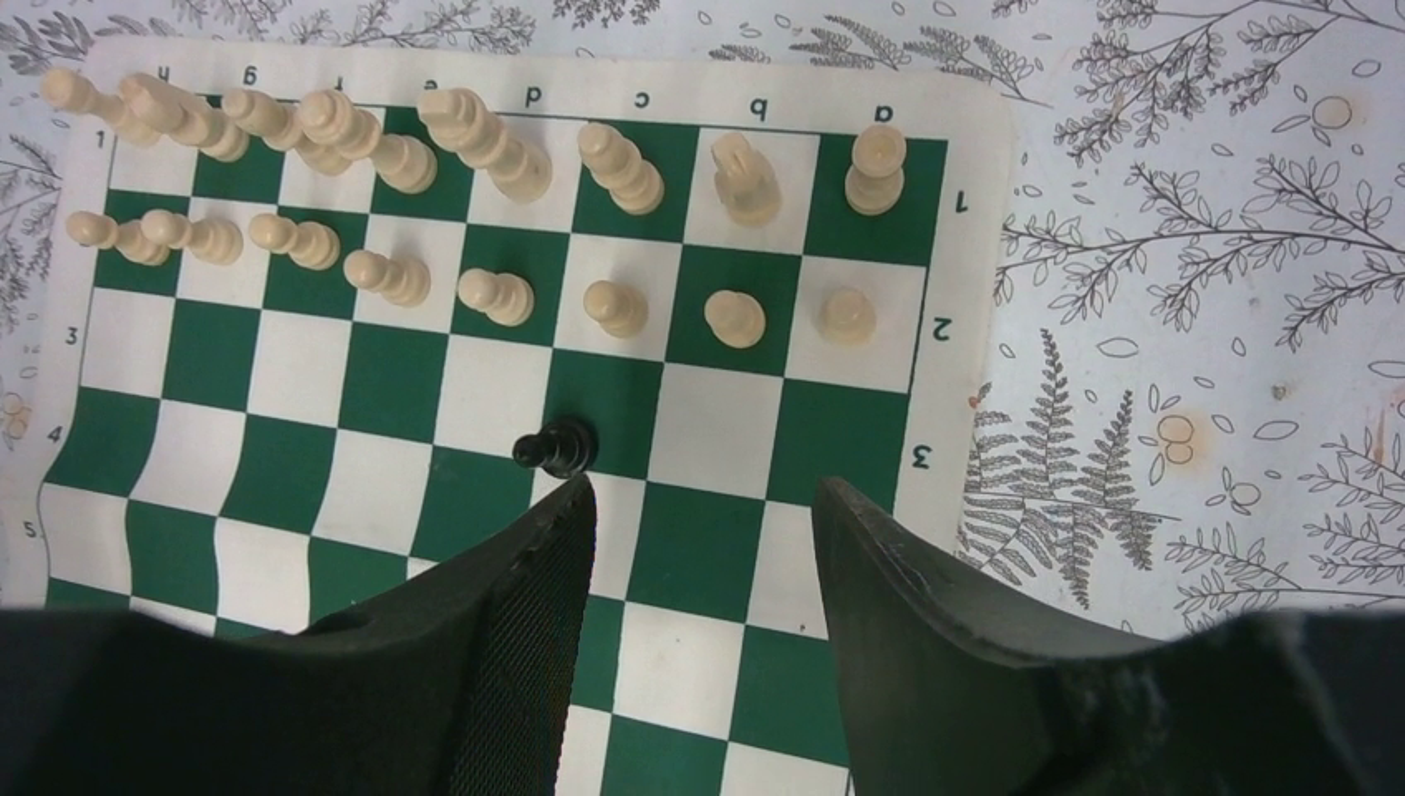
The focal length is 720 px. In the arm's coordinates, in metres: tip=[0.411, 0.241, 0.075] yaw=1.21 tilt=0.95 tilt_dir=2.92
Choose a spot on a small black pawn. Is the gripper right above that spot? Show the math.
Small black pawn: pixel (559, 448)
Spot straight below the gripper: (752, 479)
Error right in the picture ≈ -0.054 m
Error up in the picture ≈ 0.010 m
Picture right, in the arm's axes = (cos(yaw), sin(yaw)) = (cos(1.21), sin(1.21)) = (0.353, 0.936)
Picture up, in the arm's axes = (-sin(yaw), cos(yaw)) = (-0.936, 0.353)
Move = error right × picture right + error up × picture up = -0.054 × (0.353, 0.936) + 0.010 × (-0.936, 0.353) = (-0.028, -0.047) m
New position = tip + move = (0.411, 0.241) + (-0.028, -0.047) = (0.383, 0.194) m
Length of the move = √((-0.028)² + (-0.047)²) = 0.055 m
Lined up (within 0.02 m)? 0.055 ≥ 0.02, so no
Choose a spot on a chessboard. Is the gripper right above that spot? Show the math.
Chessboard: pixel (280, 418)
Spot straight below the gripper: (752, 479)
Error right in the picture ≈ -0.164 m
Error up in the picture ≈ 0.021 m
Picture right, in the arm's axes = (cos(yaw), sin(yaw)) = (cos(1.21), sin(1.21)) = (0.353, 0.936)
Picture up, in the arm's axes = (-sin(yaw), cos(yaw)) = (-0.936, 0.353)
Move = error right × picture right + error up × picture up = -0.164 × (0.353, 0.936) + 0.021 × (-0.936, 0.353) = (-0.078, -0.146) m
New position = tip + move = (0.411, 0.241) + (-0.078, -0.146) = (0.333, 0.095) m
Length of the move = √((-0.078)² + (-0.146)²) = 0.166 m
Lined up (within 0.02 m)? 0.166 ≥ 0.02, so no
